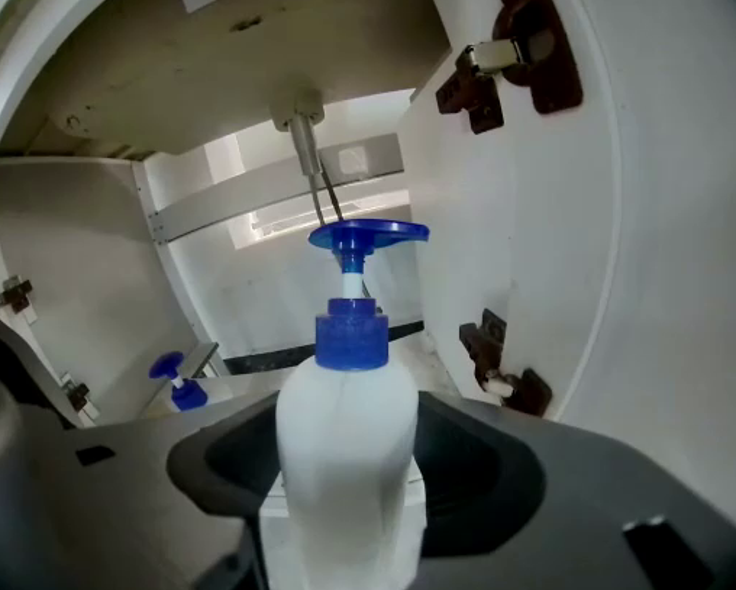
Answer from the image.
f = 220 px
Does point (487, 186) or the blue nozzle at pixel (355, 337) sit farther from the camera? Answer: Point (487, 186)
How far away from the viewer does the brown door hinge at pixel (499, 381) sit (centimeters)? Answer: 13.0 cm
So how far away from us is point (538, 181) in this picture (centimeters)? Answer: 7.6 cm
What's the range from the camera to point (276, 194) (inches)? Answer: 17.1 in
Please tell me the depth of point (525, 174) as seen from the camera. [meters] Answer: 0.082 m
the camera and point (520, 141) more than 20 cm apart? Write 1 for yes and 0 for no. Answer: 0
